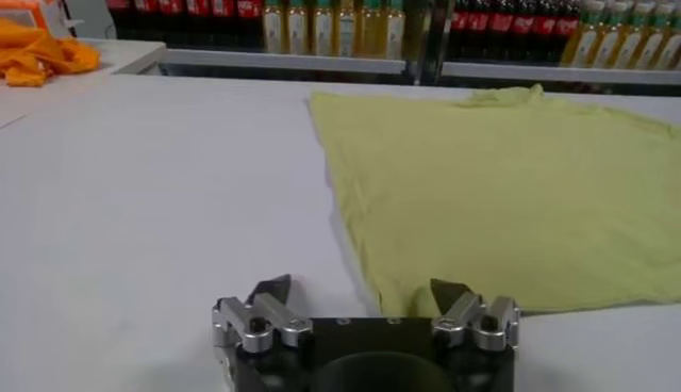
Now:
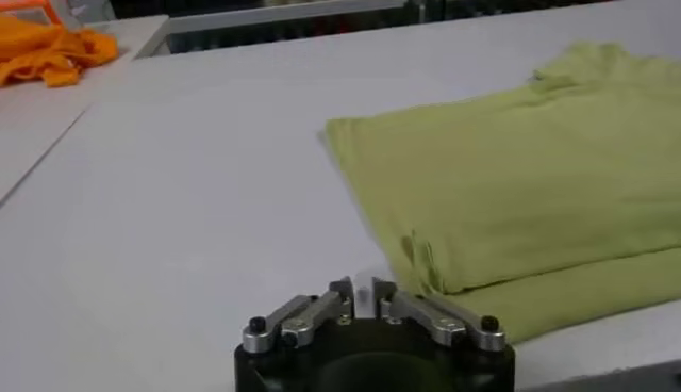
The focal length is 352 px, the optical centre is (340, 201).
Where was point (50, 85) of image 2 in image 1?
[10, 83]
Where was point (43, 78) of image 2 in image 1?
[5, 75]
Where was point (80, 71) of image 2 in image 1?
[49, 76]
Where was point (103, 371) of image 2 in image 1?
out of view
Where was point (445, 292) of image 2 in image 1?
hidden
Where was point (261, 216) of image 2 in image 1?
[184, 249]
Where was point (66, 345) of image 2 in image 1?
out of view
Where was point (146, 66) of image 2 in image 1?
[122, 81]
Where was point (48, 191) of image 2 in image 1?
out of view
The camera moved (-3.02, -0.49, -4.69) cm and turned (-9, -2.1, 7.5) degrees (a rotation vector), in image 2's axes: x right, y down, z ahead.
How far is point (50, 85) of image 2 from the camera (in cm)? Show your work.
Match in image 1: (10, 83)
Lens distortion: small
Corrected for the turn = (10, 83) rotated by (9, 2.1, -7.5) degrees = (0, 69)
Parallax in x = 0 - 50 = -50 px
Pixels from centre = 0 - 340 = -340 px
Depth = (focal length * move right - pixels from centre * move ahead) / parallax = (352 * (-3.02) - (-340) * (-4.69)) / (-50) = (-1063.04 - 1594.6) / (-50) = -2657.64 / (-50) = 53.2 cm
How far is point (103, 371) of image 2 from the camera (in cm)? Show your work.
Match in image 1: out of view, so can't triangulate
Depth by eye ~ 21.0 cm
